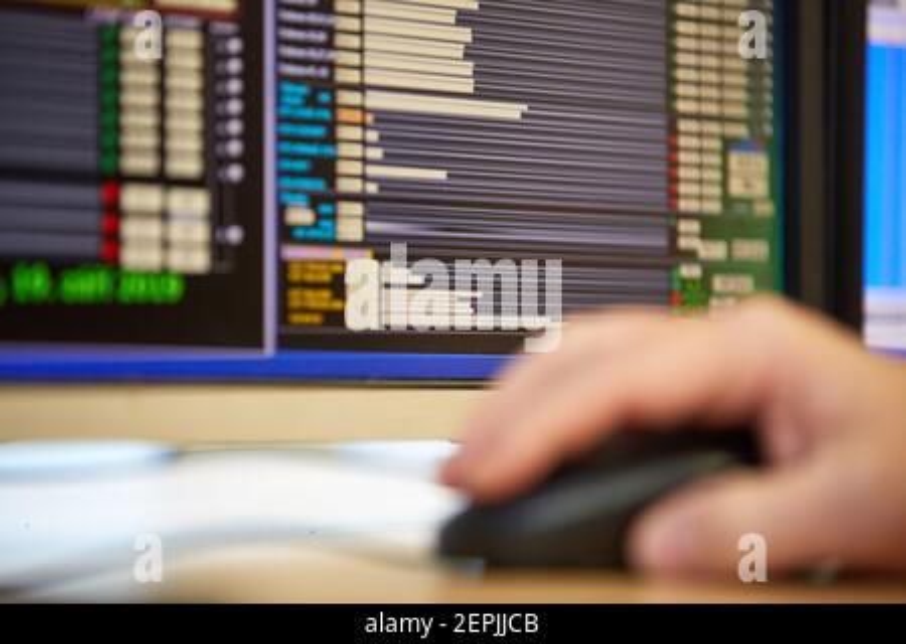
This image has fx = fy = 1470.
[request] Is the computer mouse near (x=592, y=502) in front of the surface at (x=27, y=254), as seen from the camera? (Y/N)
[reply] Y
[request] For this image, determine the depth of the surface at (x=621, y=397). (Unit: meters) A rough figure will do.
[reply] About 0.42 meters.
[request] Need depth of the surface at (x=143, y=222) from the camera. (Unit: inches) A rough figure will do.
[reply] The camera is 21 inches from the surface at (x=143, y=222).
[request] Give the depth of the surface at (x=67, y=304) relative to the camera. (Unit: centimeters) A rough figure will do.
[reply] 53 centimeters.
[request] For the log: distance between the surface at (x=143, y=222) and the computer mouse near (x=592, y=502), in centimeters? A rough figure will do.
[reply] approx 22 centimeters
